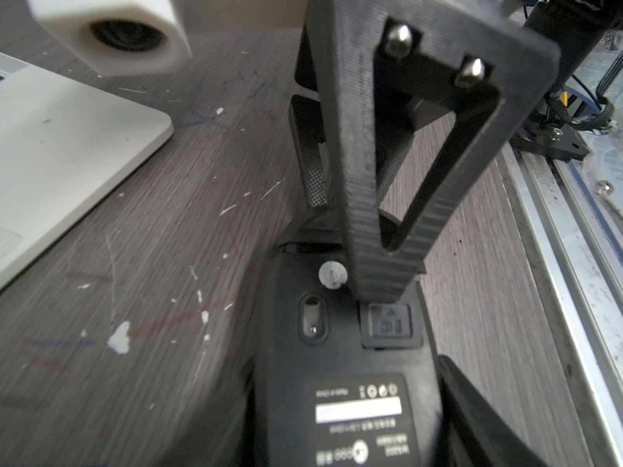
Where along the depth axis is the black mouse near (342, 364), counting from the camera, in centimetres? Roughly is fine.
7
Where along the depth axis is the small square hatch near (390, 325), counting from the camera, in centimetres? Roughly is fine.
8
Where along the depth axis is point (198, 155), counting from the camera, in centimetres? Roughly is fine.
16
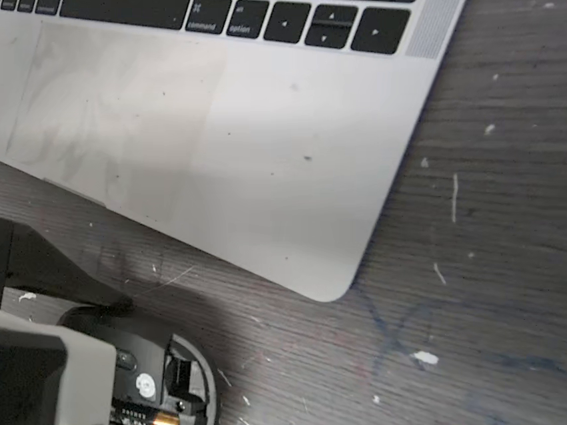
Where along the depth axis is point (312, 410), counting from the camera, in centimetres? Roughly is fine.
20
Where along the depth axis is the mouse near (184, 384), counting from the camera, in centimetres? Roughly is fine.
19
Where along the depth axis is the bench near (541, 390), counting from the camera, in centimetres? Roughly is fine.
19
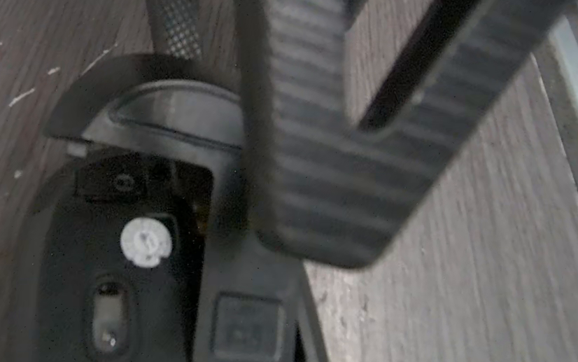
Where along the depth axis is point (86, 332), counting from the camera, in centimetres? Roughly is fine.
7
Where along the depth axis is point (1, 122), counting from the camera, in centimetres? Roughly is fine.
12
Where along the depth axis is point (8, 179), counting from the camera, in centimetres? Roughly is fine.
11
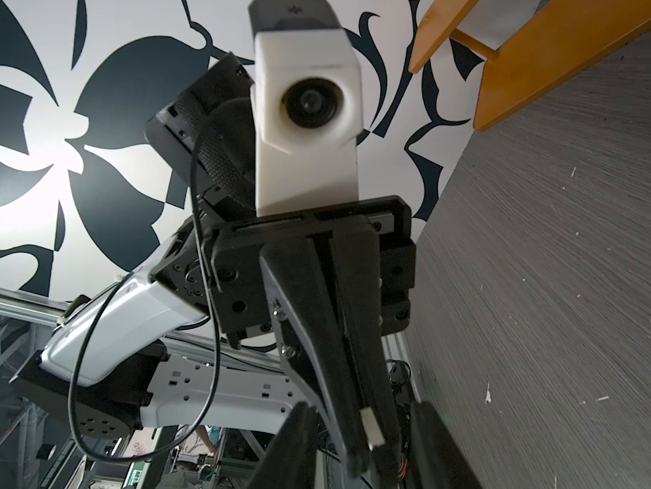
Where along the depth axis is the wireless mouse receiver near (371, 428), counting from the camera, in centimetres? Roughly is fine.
10
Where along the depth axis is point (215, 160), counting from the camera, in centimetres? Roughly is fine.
19
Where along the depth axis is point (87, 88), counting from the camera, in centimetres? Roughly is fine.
56
